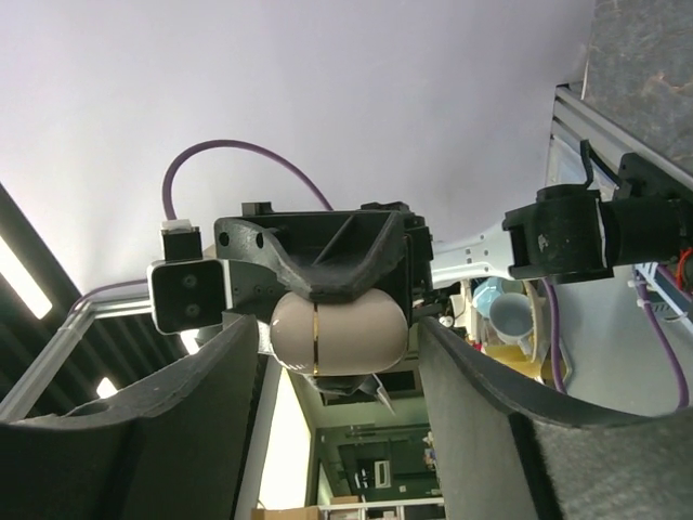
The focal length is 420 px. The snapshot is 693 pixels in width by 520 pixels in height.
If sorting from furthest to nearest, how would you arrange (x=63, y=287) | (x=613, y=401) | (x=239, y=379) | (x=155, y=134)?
(x=63, y=287) > (x=155, y=134) > (x=613, y=401) > (x=239, y=379)

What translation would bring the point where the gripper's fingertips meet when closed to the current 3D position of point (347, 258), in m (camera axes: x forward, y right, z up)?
(0.026, 0.003, 0.022)

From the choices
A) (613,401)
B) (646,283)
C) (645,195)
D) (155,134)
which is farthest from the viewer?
(155,134)

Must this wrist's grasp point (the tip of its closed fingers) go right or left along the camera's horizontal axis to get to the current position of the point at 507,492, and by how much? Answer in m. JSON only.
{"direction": "right", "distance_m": 0.028}

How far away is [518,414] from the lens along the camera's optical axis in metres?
0.062

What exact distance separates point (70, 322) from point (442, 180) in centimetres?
74.8

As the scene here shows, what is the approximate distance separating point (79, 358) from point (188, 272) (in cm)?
269.1

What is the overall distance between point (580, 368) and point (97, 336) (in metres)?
2.689

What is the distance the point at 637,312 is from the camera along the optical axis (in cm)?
47.8

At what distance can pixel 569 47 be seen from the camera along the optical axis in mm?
581

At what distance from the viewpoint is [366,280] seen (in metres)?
0.144

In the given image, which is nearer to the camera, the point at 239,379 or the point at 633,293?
the point at 239,379

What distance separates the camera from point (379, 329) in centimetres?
12.7

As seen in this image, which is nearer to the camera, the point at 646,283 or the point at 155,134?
the point at 646,283

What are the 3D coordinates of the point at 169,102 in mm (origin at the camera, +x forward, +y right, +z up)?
(636, -265, 240)

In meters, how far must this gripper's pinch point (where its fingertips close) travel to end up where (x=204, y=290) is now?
0.129

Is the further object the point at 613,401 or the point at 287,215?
the point at 613,401

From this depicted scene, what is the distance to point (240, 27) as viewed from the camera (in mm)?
576

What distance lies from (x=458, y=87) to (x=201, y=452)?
2.108 feet

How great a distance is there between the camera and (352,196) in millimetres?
730

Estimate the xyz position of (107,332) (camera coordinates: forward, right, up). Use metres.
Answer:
(2.621, -1.479, -0.444)

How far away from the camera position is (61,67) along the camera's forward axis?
609mm

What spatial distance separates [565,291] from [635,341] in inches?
7.75

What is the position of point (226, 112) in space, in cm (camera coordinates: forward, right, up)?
(64.6, -18.0, 22.8)

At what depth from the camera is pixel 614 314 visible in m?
0.530

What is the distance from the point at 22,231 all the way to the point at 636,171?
2.593 metres

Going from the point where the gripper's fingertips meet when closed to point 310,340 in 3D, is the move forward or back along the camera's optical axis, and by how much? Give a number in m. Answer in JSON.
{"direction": "back", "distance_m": 0.022}
